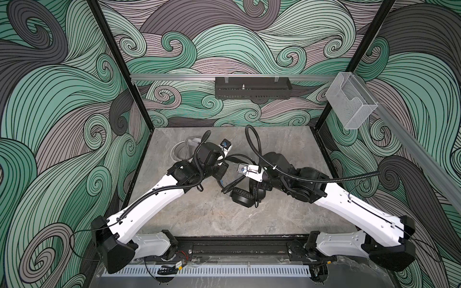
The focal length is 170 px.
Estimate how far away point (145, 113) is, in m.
1.170
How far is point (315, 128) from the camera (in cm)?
129.1
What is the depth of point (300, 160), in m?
1.074
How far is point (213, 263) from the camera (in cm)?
71.9
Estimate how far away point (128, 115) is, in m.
1.009
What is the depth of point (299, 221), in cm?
83.6
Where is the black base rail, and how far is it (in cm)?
(190, 249), 75.0 cm
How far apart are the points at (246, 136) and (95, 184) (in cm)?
70.1
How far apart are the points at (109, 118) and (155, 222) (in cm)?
54.7
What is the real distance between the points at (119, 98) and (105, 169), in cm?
37.7
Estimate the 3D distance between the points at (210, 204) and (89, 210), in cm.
51.0
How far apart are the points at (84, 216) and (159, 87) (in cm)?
73.7
